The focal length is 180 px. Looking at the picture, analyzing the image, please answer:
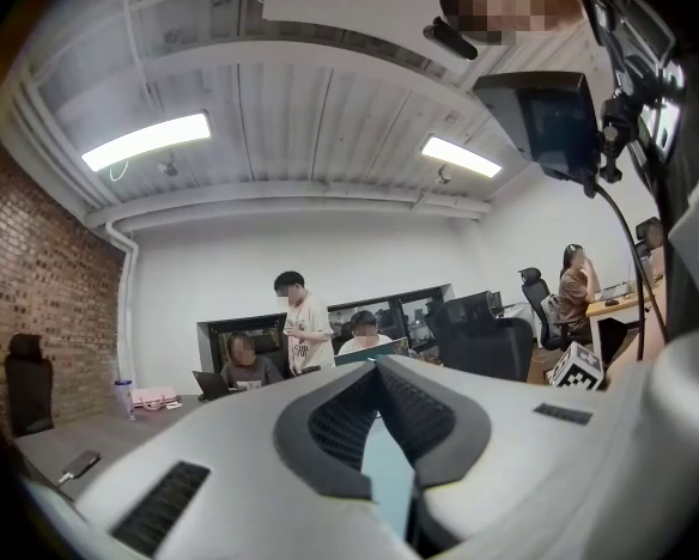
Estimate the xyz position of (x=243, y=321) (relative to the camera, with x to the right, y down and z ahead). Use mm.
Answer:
(-1202, 472, 1888)

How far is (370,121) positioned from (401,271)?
1807 mm

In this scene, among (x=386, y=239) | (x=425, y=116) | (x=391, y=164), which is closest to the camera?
(x=425, y=116)

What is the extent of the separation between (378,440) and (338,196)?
5.959ft

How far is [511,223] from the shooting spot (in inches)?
80.72

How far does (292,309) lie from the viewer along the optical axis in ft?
5.08

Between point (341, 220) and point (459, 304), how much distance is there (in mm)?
1928

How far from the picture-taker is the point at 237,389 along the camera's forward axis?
113.9cm

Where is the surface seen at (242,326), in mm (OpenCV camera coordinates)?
(-1222, 529, 1889)

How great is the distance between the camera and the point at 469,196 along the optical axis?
2.48 meters

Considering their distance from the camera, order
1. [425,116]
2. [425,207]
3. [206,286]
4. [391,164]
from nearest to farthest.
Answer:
[425,116] < [206,286] < [391,164] < [425,207]

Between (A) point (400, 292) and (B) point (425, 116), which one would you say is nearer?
(B) point (425, 116)

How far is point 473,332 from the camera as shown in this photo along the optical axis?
25.02 inches

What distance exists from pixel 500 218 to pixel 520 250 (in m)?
0.59

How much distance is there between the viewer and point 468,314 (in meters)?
0.66

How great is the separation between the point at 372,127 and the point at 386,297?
1943 millimetres

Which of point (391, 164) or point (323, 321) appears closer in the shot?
point (323, 321)

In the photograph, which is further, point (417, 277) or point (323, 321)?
point (417, 277)

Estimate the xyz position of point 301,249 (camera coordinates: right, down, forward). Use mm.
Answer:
(-579, -362, 2107)

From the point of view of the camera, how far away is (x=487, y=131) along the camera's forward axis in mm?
1357

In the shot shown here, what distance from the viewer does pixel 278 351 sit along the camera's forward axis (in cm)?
166.3

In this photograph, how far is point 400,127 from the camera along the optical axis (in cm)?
142.7

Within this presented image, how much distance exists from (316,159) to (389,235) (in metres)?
1.36
